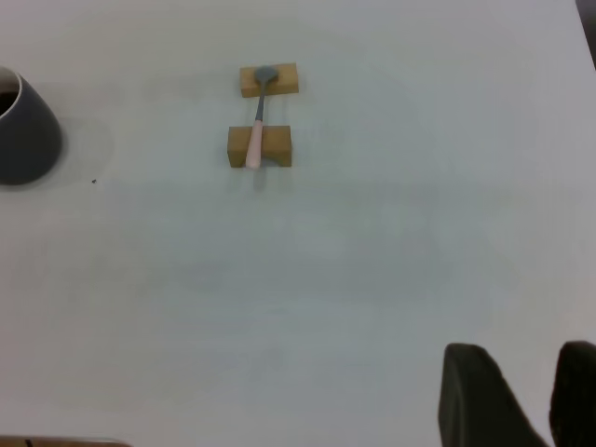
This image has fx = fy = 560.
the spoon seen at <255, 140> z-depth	540 mm
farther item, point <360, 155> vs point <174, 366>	Point <360, 155>
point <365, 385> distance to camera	449 mm
